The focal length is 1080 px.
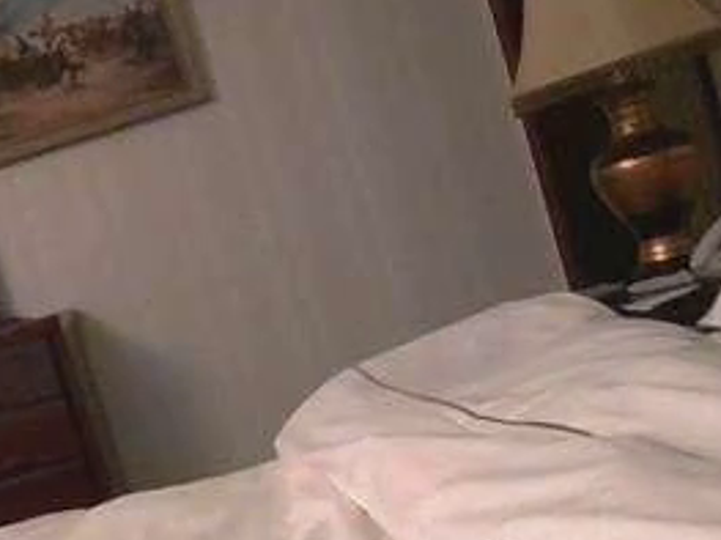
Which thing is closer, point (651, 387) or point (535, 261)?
point (651, 387)

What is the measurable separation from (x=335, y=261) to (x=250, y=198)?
34.2 centimetres

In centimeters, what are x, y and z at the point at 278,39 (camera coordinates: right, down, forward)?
(-27.2, -73.9, 350.2)

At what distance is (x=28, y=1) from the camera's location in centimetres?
336.1

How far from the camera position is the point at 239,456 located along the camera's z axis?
345.1cm

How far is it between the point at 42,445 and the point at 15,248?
0.779 meters

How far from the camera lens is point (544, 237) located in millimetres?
3626

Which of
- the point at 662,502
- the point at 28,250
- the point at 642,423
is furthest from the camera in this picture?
the point at 28,250

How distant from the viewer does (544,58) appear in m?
2.268

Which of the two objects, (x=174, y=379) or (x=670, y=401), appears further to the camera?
(x=174, y=379)

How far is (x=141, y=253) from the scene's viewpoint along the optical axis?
342.0 cm

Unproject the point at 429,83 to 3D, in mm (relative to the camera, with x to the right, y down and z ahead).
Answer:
(208, -597, 3578)

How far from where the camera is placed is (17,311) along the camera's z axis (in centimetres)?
334.4

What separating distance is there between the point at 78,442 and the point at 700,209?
1669 millimetres

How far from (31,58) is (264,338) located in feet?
3.846

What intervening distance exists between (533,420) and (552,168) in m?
2.674

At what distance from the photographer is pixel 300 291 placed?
11.492 ft

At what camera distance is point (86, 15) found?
339.4 centimetres

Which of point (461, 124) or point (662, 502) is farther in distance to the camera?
point (461, 124)

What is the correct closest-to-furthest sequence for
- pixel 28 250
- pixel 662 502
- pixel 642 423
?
pixel 662 502 → pixel 642 423 → pixel 28 250

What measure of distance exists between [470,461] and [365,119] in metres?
2.804

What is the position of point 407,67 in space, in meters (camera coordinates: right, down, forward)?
(0.138, -0.650, 3.568)

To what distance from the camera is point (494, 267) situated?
141.75 inches
